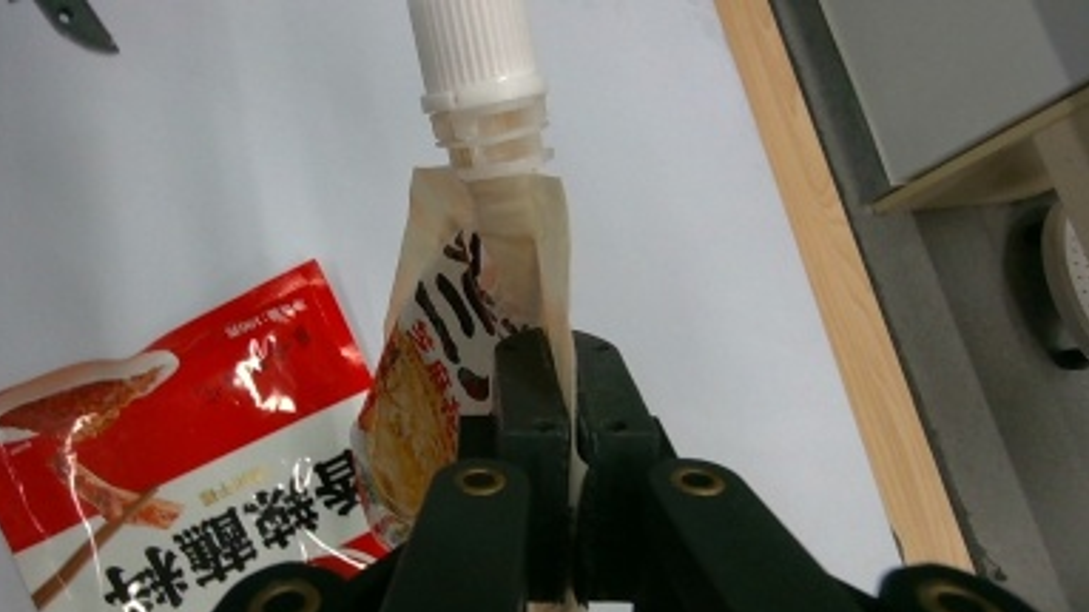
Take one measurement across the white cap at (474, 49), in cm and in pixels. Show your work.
Actual span ≈ 1.7 cm
Edge pixels: (418, 57), (531, 42)
Apparent span = √((531 − 418)² + (57 − 42)²) = 114 px
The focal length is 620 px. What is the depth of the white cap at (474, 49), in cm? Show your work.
Distance = focal length × actual span ÷ apparent span = 620 × 1.7 ÷ 114 = 9.2 cm
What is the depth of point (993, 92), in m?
1.157
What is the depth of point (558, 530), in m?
0.080
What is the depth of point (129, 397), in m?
0.250
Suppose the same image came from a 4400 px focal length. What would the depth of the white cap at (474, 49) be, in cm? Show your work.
Distance = focal length × actual span ÷ apparent span = 4400 × 1.7 ÷ 114 = 65.6 cm
